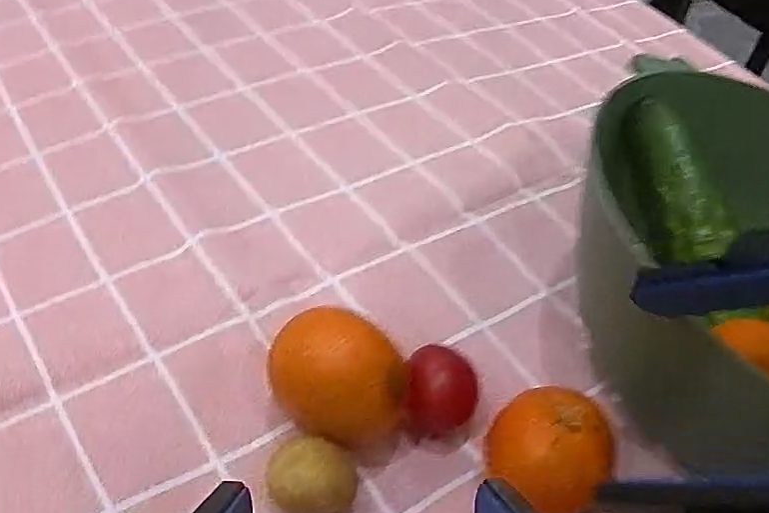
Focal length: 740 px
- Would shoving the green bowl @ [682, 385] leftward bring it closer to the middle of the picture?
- Yes.
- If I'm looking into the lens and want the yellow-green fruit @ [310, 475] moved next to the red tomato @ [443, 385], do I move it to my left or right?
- Left.
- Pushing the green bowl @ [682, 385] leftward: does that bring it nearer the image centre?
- Yes.
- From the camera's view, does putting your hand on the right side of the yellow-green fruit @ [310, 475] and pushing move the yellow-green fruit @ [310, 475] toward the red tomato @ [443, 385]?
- No.
